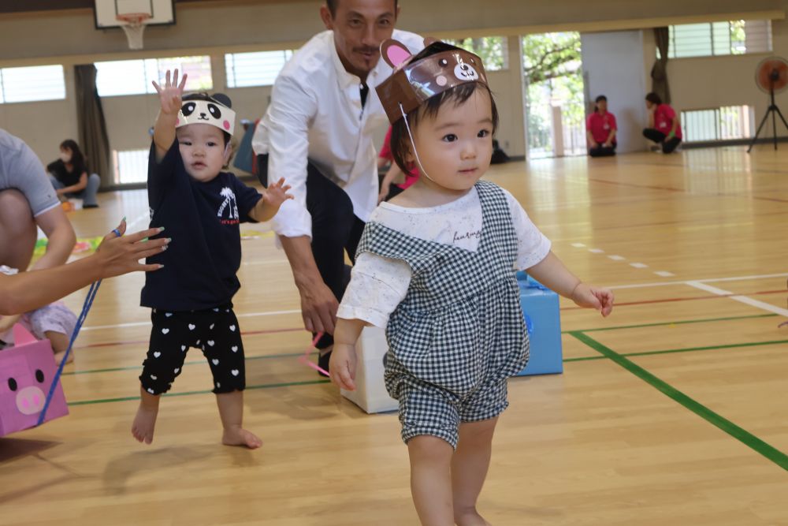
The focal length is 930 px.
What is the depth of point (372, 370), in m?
2.652
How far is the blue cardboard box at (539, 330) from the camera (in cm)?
288.5
